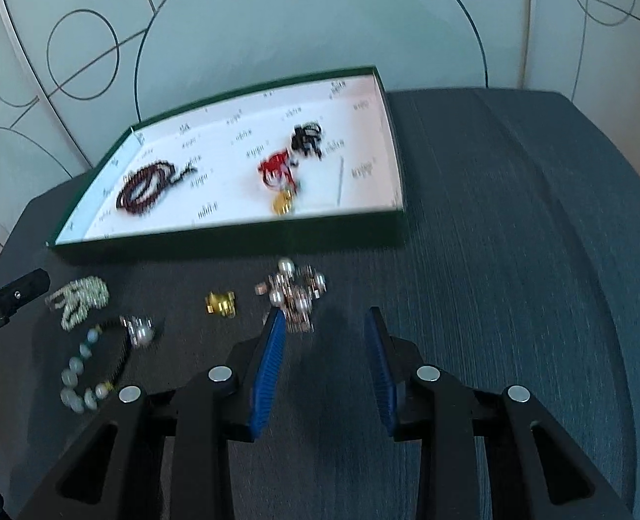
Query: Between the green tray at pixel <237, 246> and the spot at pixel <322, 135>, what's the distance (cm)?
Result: About 14.1cm
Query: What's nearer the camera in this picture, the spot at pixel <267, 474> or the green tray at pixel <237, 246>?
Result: The spot at pixel <267, 474>
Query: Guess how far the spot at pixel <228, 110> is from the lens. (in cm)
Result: About 31.6cm
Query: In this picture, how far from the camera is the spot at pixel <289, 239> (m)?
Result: About 0.177m
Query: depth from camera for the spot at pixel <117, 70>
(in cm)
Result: About 28.6cm
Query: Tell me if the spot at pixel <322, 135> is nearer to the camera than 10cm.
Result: No
